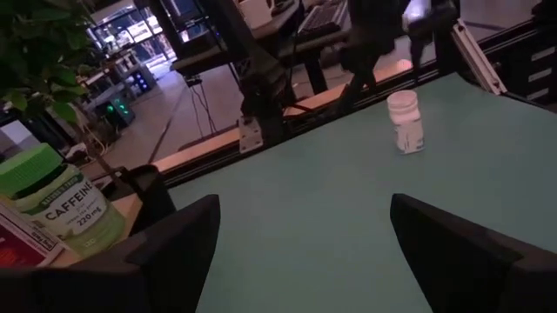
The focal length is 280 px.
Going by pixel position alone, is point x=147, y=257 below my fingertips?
Yes.
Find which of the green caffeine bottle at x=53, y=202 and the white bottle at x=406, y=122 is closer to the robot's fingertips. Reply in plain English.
The green caffeine bottle sits closer.
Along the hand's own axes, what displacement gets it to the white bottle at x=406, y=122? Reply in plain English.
The gripper should go 163 mm right, 29 mm down and 287 mm forward.
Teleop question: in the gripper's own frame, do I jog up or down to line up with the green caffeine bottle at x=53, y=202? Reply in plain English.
Go down.
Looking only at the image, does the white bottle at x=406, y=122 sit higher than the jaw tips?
Yes.
